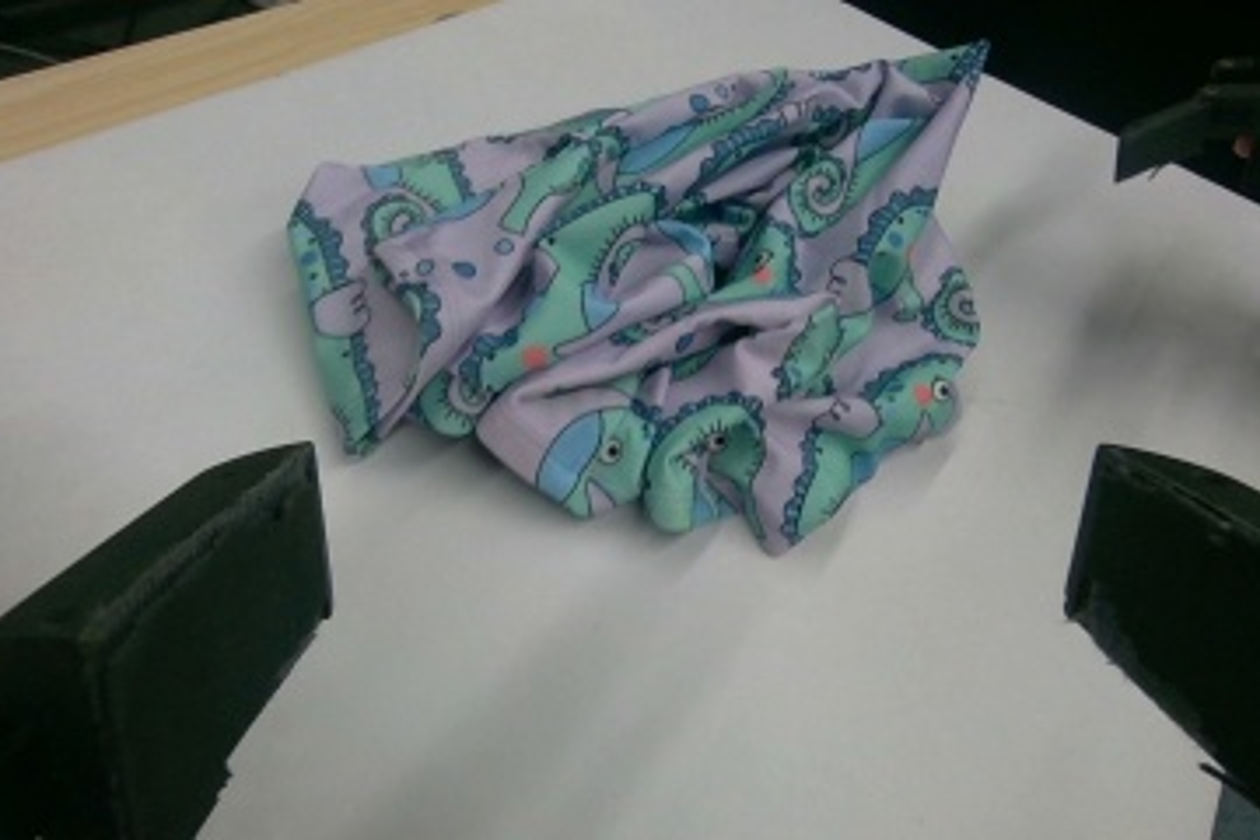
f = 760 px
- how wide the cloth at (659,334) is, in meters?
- roughly 0.165 m
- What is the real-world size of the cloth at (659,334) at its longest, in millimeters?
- roughly 248 mm
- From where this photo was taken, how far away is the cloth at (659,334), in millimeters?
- roughly 250 mm
